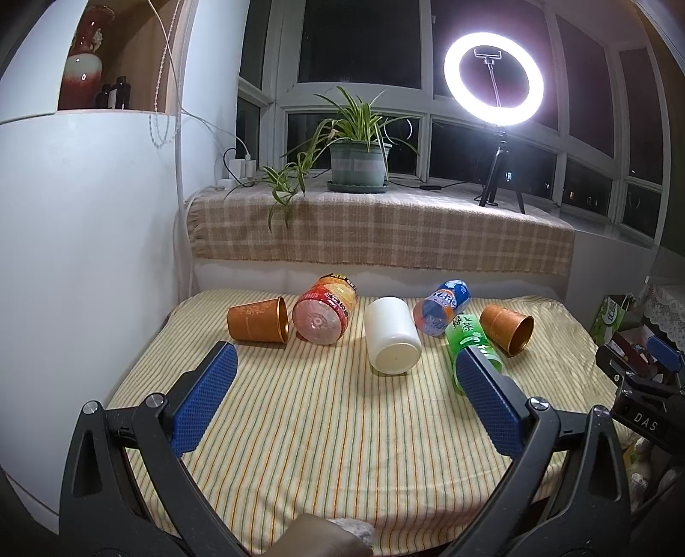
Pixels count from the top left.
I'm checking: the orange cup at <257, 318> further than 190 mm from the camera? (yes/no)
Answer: Yes
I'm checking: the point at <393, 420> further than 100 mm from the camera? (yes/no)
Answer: Yes
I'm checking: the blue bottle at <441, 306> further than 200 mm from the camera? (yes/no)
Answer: Yes
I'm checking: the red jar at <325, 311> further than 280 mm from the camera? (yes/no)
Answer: Yes
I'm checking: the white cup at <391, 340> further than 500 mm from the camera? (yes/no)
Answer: No
